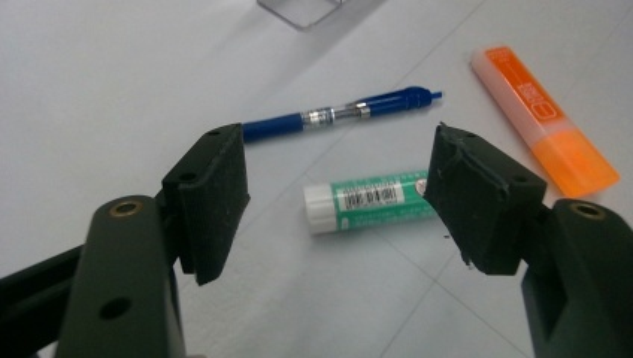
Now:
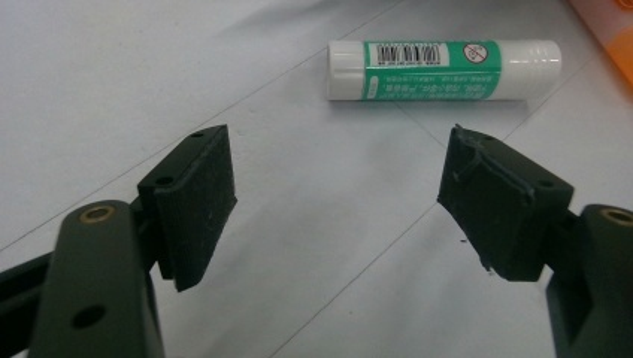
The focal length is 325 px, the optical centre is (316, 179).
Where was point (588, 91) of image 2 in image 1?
hidden
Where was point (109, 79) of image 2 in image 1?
hidden
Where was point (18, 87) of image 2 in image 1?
[38, 252]
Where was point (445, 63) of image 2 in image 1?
[401, 199]
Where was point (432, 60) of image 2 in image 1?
[390, 198]
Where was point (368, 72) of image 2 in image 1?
[338, 215]
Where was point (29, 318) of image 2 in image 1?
on the gripper
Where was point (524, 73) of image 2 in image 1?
hidden
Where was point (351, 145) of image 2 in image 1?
[333, 271]
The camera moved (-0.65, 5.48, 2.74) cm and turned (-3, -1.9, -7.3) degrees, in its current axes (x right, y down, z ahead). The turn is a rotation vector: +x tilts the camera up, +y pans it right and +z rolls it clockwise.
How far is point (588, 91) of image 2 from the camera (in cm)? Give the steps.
Match in image 1: hidden, so can't triangulate
Depth by eye ≈ 15.7 cm
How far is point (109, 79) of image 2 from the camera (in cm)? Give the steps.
Match in image 1: hidden, so can't triangulate
Depth by eye ≈ 15.5 cm
